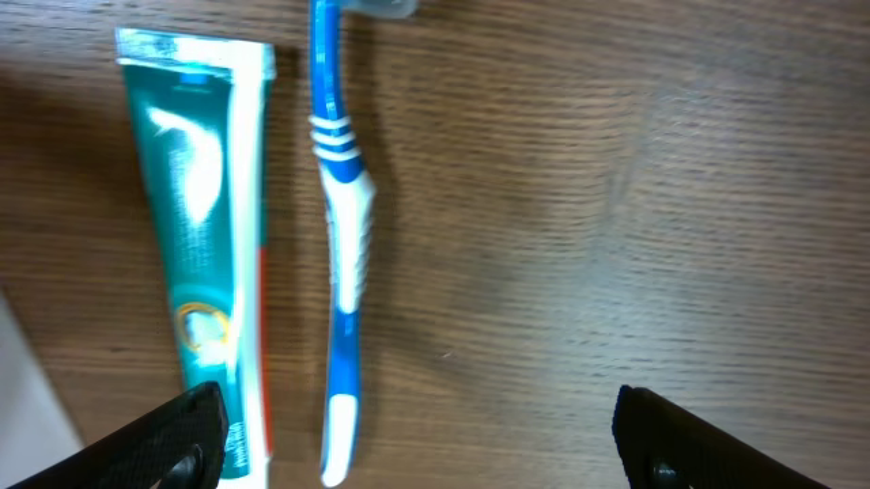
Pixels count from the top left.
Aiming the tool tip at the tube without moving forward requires 5 centimetres to the left and 6 centimetres up.
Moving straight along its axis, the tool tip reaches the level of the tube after 3 centimetres.
